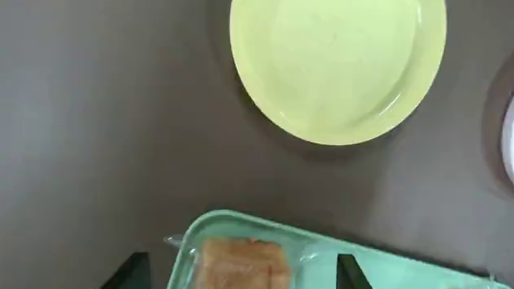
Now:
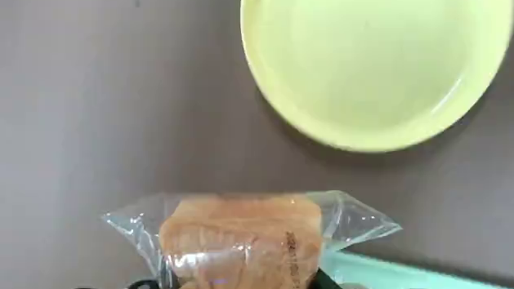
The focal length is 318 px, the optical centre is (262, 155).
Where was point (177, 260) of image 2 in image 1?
moved
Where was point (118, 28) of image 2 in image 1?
[104, 2]
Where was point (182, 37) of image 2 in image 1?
[170, 22]
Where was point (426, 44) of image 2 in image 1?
[381, 60]
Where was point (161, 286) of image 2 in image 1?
on the gripper
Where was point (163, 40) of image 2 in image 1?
[150, 21]
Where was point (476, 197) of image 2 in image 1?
[403, 188]
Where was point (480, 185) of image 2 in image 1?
[407, 178]
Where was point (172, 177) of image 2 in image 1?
[149, 154]
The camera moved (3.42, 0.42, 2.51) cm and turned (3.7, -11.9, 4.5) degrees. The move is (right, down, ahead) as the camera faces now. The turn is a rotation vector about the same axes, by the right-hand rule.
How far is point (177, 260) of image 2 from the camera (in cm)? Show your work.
Same point in image 1: it moved, so can't triangulate
Depth by eye ≈ 11.7 cm
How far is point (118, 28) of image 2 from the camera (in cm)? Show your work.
Same point in image 1: (104, 2)
Lens distortion: small
Corrected for the turn = (104, 2) rotated by (-3.7, 11.9, -4.5) degrees = (173, 46)
Disparity in x = 173 - 118 = 55 px
Pixels from centre = 173 - 262 = -89 px
Depth = (focal length × move right - pixels from centre × move ahead) / disparity = (318 × 3.42 - (-89) × 2.51) / 55 = (1087.56 - (-223.39)) / 55 = 1310.95 / 55 = 23.8 cm
